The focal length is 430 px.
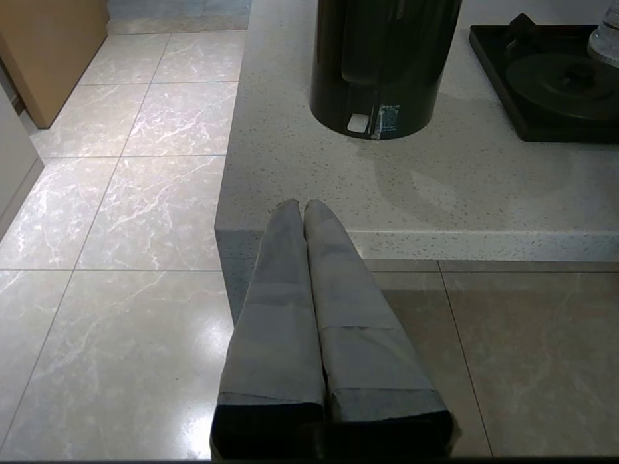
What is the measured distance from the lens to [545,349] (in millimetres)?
1274

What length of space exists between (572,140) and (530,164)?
0.061 metres

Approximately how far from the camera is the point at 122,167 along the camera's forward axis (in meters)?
1.769

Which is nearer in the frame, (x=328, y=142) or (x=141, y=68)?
(x=328, y=142)

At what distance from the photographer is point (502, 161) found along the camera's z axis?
445 millimetres

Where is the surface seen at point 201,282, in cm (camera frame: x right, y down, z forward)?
(-35.0, 16.2, 136.8)

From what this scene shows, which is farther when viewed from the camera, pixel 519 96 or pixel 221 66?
pixel 221 66

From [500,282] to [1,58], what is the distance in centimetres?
212.6

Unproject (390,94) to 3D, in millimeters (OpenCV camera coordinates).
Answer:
(75, -131, 422)

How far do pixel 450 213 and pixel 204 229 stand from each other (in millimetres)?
1244

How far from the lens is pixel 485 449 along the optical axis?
108.0 cm

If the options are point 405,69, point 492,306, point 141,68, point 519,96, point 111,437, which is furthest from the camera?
point 141,68

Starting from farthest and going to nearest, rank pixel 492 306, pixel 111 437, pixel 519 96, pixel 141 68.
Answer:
pixel 141 68 → pixel 492 306 → pixel 111 437 → pixel 519 96

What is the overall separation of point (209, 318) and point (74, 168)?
3.326ft

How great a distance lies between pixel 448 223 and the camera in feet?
1.259

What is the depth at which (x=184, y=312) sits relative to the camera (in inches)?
50.60

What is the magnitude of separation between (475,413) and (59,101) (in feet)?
7.386

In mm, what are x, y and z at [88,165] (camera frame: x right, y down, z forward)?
(-959, -290, 1781)

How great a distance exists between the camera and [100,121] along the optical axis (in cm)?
201.8

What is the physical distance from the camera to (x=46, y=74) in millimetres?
1955

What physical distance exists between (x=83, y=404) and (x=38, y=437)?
0.125 m

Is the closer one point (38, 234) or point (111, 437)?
point (111, 437)

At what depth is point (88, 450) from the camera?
1.000 meters
